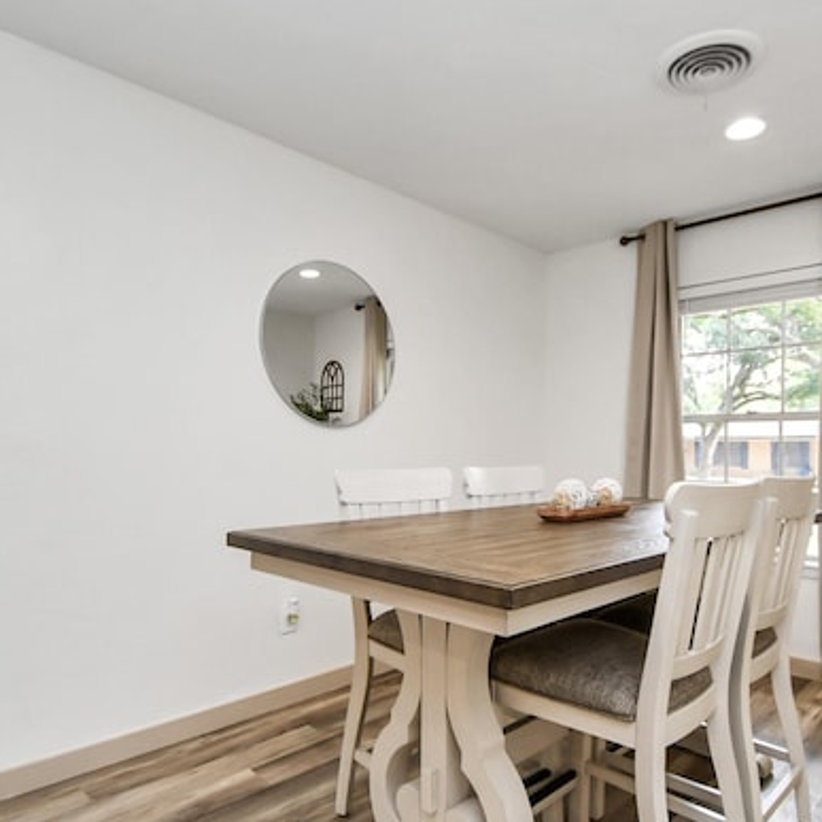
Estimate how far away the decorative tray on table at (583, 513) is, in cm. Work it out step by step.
Endpoints: (536, 512), (630, 509)
Actual size ≈ 28.9 cm
Size in the image = √((630 - 536)² + (512 - 509)²) = 94 px
Focal length ≈ 630 px
Depth = focal length · actual size / size in the image = 630 · 28.9 / 94 = 193.7 cm
